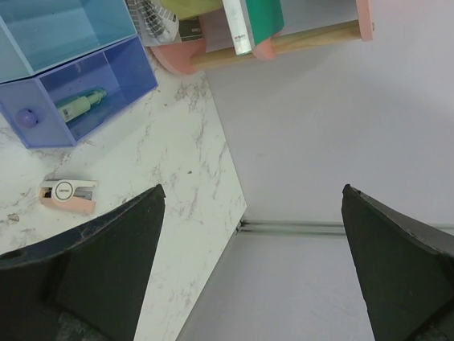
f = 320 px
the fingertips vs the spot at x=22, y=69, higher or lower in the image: lower
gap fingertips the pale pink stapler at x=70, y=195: 303 millimeters
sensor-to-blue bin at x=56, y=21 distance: 384 millimeters
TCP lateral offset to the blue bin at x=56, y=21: left by 242 millimeters
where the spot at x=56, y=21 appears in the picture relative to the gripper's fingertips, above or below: above
